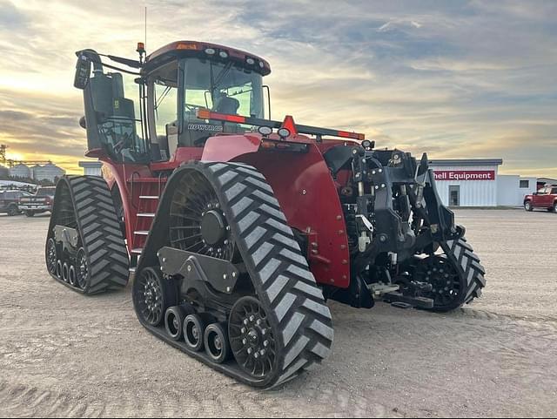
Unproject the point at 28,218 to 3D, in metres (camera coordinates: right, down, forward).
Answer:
(-12.82, 0.45, 23.59)

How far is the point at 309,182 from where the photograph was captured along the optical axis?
4.38 meters

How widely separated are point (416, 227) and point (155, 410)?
3.25 meters

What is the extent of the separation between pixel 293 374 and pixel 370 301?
1483 millimetres

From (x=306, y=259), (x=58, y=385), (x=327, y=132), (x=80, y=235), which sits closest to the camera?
(x=58, y=385)

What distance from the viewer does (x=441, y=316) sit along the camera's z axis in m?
5.36

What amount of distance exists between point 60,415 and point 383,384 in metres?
2.34

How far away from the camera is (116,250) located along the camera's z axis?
6.43 metres

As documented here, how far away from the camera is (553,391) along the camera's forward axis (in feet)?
11.4

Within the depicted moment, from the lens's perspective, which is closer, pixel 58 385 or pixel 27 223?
pixel 58 385

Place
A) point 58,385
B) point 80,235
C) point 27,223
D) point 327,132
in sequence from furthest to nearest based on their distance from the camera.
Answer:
1. point 27,223
2. point 80,235
3. point 327,132
4. point 58,385

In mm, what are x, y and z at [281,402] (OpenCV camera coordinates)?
(22, 1373, 3273)

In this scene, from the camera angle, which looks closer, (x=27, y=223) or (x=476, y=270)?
(x=476, y=270)

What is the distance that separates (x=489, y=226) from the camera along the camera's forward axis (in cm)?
1919

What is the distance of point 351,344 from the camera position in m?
4.49

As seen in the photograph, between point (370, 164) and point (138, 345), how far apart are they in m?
2.87

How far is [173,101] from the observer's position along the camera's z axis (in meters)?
5.93

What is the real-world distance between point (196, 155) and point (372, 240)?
244 cm

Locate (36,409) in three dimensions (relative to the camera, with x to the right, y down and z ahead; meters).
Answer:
(-1.68, 1.39, 3.20)

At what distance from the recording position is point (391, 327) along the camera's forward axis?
500cm

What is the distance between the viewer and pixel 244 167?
13.2ft

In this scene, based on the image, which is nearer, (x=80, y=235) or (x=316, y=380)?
(x=316, y=380)

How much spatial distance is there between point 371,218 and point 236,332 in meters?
1.73
